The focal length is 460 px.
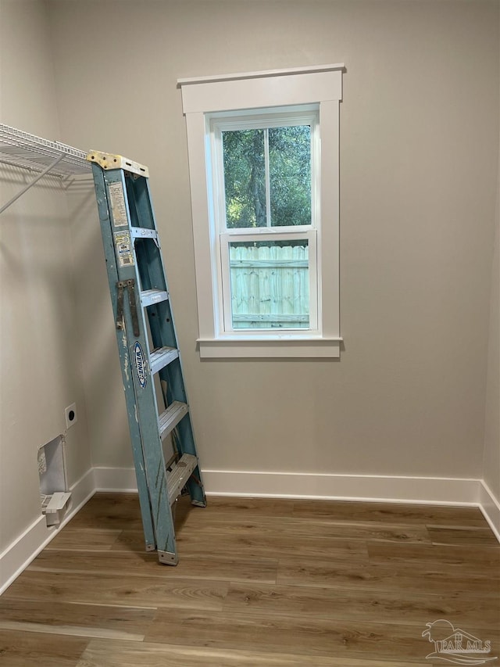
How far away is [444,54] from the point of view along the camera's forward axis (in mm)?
2082

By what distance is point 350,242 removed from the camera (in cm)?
229

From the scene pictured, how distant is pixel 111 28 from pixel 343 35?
1139mm

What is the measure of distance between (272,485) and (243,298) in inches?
41.7

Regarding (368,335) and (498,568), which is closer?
(498,568)

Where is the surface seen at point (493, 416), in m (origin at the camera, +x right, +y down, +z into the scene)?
(1.19, 0.41, 2.25)

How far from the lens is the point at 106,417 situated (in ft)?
8.72

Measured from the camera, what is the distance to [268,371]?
2.47m

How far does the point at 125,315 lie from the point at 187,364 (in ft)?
2.09

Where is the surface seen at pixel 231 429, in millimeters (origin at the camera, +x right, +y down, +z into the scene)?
(-102, 535, 2547)

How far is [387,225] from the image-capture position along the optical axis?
7.38ft

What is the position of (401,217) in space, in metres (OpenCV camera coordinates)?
(0.74, -0.56, 2.23)

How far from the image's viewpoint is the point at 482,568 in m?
1.96

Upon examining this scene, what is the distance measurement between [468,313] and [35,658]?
2317 mm

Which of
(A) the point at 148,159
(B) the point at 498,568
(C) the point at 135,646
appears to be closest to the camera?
(C) the point at 135,646

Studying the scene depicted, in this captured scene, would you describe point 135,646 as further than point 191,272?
No

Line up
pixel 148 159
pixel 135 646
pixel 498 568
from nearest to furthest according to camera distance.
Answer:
pixel 135 646, pixel 498 568, pixel 148 159

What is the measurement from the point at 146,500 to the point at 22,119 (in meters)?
1.84

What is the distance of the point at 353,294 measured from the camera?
91.7 inches

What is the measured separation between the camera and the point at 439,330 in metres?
2.30

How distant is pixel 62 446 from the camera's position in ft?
7.95

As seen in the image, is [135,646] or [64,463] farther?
[64,463]

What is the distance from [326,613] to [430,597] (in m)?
0.42
